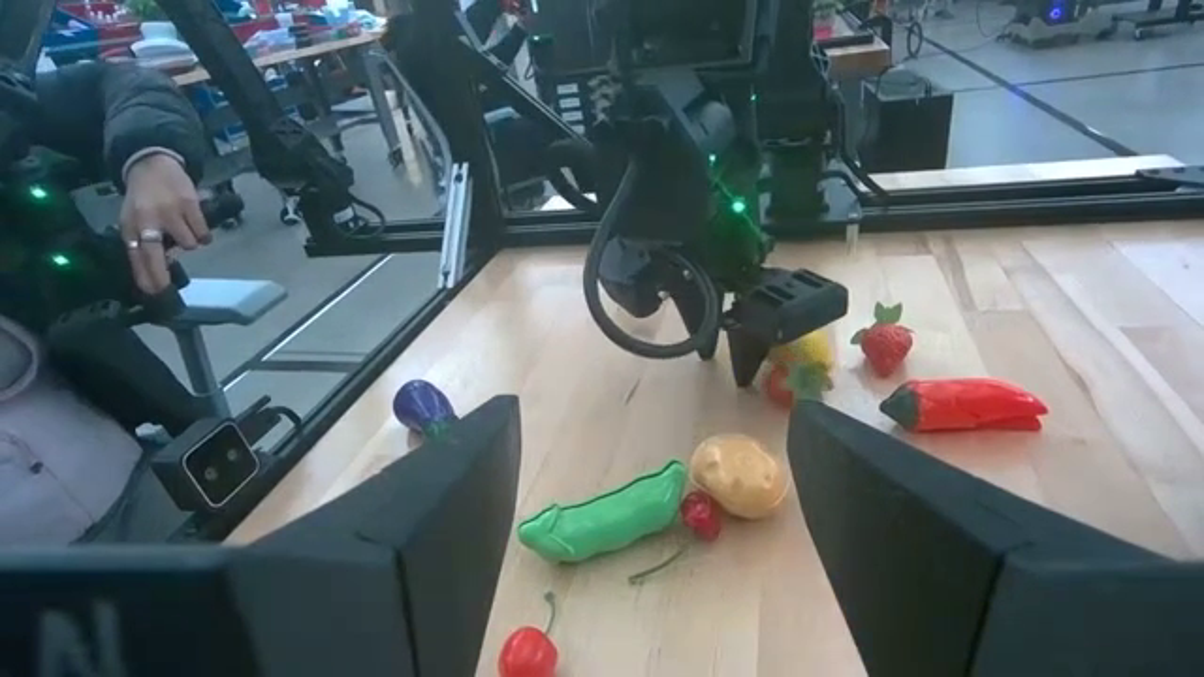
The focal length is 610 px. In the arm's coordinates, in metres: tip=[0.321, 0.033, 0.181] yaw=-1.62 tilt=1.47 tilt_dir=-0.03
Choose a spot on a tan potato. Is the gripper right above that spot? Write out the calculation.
Tan potato: at (738, 474)
Spot straight below the gripper: below the image
Error right in the image ≈ 0.040 m
Error up in the image ≈ 0.165 m
Image right, in the arm's axes = (cos(yaw), sin(yaw)) = (cos(-1.62), sin(-1.62)) = (-0.049, -0.999)
Image up, in the arm's axes = (-sin(yaw), cos(yaw)) = (0.999, -0.049)
Move = error right · image right + error up · image up = 0.040 · (-0.049, -0.999) + 0.165 · (0.999, -0.049) = (0.163, -0.048) m
Target = tip + move = (0.321, 0.033) + (0.163, -0.048) = (0.484, -0.015) m
Length of the move = √(0.163² + (-0.048)²) = 0.170 m
Lined up (within 0.02 m)? 0.170 ≥ 0.02, so no
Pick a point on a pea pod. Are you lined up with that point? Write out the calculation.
Pea pod: at (602, 512)
Spot straight below the gripper: below the image
Error right in the image ≈ -0.033 m
Error up in the image ≈ 0.156 m
Image right, in the arm's axes = (cos(yaw), sin(yaw)) = (cos(-1.62), sin(-1.62)) = (-0.049, -0.999)
Image up, in the arm's axes = (-sin(yaw), cos(yaw)) = (0.999, -0.049)
Move = error right · image right + error up · image up = -0.033 · (-0.049, -0.999) + 0.156 · (0.999, -0.049) = (0.157, 0.025) m
Target = tip + move = (0.321, 0.033) + (0.157, 0.025) = (0.478, 0.058) m
Length of the move = √(0.157² + 0.025²) = 0.159 m
Lined up (within 0.02 m)? 0.159 ≥ 0.02, so no
